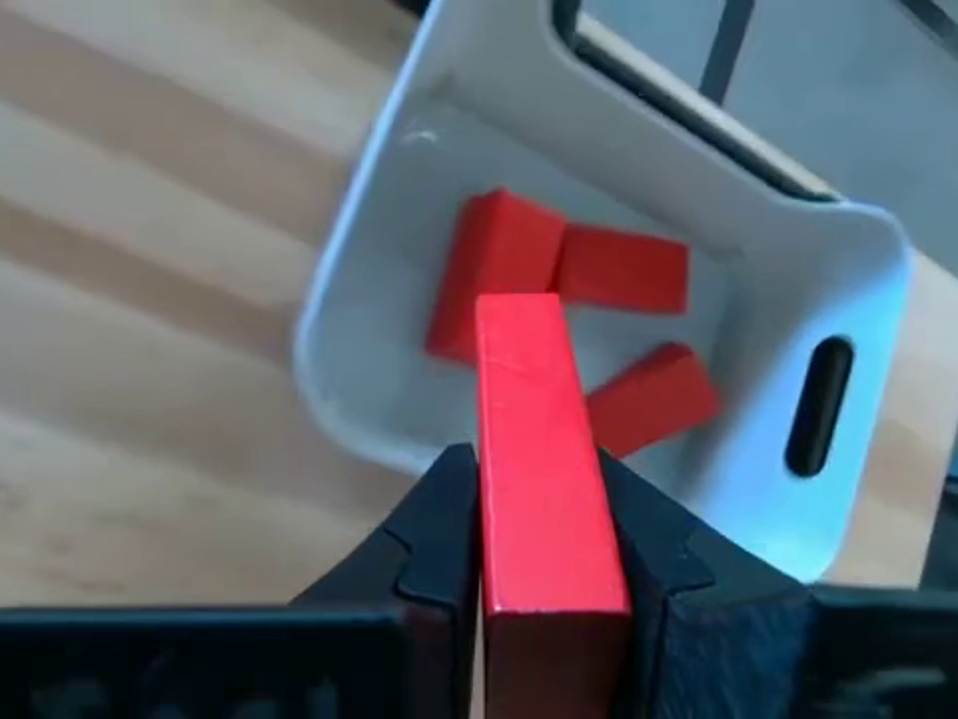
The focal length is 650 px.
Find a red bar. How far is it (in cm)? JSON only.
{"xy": [555, 592], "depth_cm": 6.8}
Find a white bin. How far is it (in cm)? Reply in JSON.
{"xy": [507, 116], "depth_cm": 24.9}
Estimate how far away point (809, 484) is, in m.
0.245
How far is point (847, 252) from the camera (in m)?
0.251
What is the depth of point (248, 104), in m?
0.228
